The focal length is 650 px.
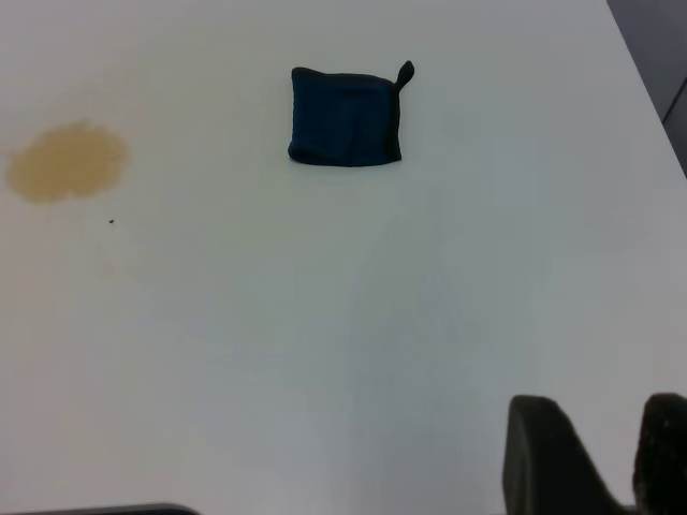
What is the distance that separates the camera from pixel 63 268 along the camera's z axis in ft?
1.807

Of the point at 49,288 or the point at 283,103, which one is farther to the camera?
the point at 283,103

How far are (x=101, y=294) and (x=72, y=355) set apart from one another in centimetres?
5.5

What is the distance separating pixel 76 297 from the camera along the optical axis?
21.10 inches

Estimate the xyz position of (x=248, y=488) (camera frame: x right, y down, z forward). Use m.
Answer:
(-0.061, 0.156, 0.453)

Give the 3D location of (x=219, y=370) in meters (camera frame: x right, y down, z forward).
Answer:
(-0.090, 0.082, 0.500)

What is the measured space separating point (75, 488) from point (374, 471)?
20.6cm

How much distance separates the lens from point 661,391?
49.0cm

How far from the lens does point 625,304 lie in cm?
52.9

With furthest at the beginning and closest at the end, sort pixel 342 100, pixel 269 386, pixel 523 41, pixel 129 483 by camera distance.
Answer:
pixel 523 41, pixel 342 100, pixel 269 386, pixel 129 483

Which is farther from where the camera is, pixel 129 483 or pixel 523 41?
pixel 523 41

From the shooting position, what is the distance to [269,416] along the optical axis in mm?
480

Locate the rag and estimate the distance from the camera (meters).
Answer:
(344, 119), 0.631 meters

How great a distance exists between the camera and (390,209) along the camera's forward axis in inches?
22.92

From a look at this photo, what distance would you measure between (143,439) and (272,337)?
11.9cm

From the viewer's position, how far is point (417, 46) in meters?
0.697

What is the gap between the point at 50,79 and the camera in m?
0.673

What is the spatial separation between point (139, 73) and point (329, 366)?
0.382 meters

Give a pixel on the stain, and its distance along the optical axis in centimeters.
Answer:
(67, 161), 61.4 centimeters
